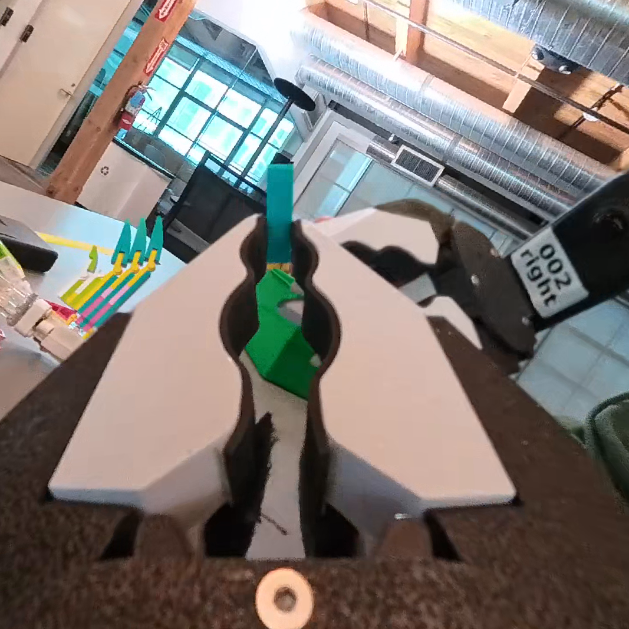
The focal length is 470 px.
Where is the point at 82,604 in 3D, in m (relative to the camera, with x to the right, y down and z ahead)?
(-0.024, 0.030, 0.051)

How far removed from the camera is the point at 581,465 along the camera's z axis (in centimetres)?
7.3

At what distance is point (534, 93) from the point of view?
468.4 centimetres

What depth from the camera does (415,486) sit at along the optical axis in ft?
0.22

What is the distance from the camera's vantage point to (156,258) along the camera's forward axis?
307 mm

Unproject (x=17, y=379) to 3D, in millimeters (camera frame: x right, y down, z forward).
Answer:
(-159, 34, 245)

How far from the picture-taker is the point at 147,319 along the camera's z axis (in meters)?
0.09

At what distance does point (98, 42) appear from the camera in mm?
4493

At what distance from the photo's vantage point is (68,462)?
2.64 inches

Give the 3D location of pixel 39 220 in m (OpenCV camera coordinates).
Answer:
(-0.333, -0.115, 0.538)

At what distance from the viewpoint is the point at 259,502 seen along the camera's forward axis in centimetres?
28.7

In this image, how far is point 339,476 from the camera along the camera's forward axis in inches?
2.91
